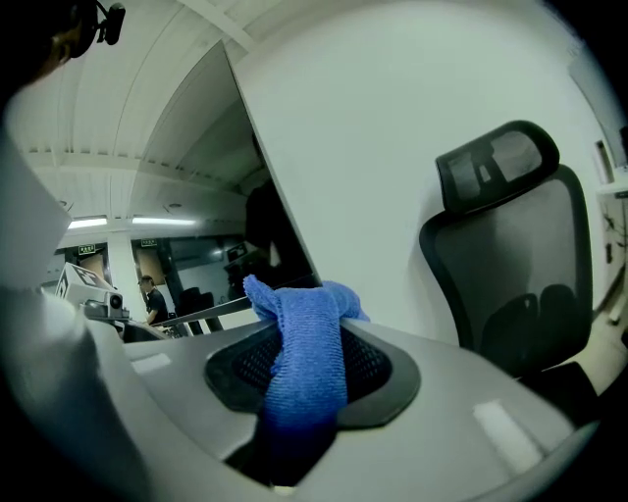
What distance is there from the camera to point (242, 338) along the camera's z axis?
60 mm
